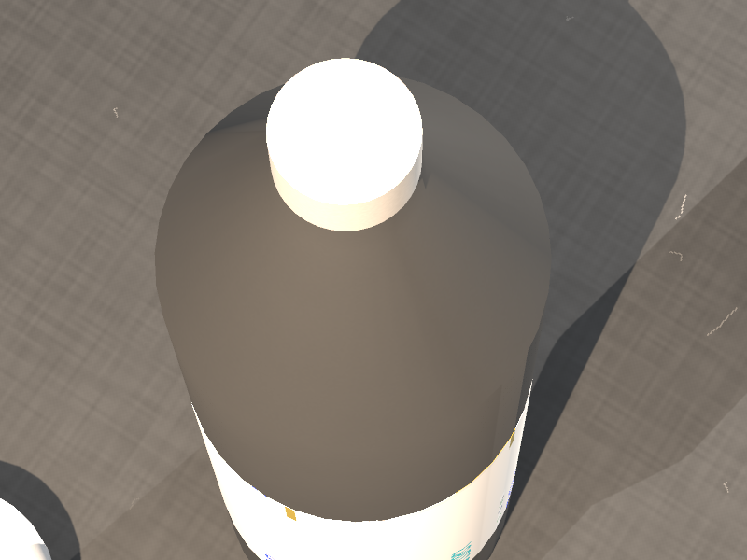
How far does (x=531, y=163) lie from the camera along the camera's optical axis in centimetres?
80.6

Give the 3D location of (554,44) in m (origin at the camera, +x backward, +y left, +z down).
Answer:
(-0.818, -0.059, -0.077)

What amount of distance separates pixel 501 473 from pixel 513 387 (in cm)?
9.2

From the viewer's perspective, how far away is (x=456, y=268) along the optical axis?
0.516 meters

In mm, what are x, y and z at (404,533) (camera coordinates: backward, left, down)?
(-635, -8, 65)

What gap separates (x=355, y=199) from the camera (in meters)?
0.474

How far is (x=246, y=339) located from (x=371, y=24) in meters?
0.311

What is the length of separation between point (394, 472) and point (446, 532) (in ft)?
0.309

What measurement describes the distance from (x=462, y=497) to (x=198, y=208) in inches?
5.13

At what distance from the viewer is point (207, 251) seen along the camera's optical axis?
528 millimetres

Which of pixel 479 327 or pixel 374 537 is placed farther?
pixel 374 537

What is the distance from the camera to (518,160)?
0.557 m

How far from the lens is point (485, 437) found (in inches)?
22.86

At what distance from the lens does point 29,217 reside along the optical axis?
802mm

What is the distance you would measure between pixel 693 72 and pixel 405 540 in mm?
237

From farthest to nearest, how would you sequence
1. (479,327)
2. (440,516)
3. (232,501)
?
(232,501) → (440,516) → (479,327)

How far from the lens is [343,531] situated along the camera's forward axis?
24.67 inches

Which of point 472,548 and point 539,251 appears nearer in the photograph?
point 539,251

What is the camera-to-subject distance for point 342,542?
0.641 metres

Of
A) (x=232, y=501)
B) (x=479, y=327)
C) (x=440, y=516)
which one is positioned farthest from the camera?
(x=232, y=501)

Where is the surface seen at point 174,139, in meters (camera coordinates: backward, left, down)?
(-0.810, 0.065, -0.046)

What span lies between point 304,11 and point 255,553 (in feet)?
0.636
